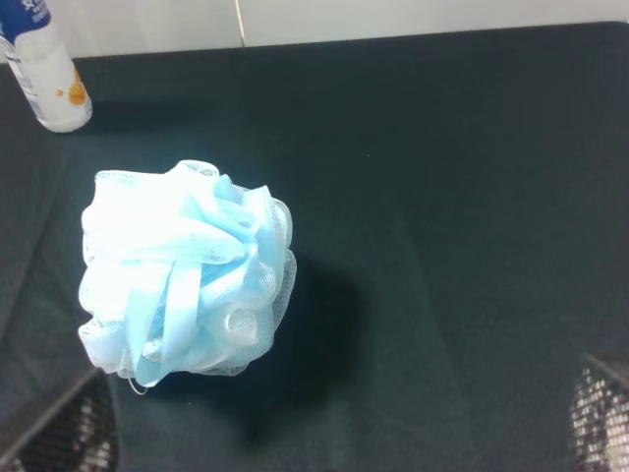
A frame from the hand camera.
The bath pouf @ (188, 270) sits 31.3 cm from the camera.
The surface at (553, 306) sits 40.0 cm from the camera.
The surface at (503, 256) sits 42.8 cm from the camera.
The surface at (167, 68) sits 59.7 cm from the camera.
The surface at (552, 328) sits 38.9 cm from the camera.
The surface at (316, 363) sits 37.9 cm from the camera.
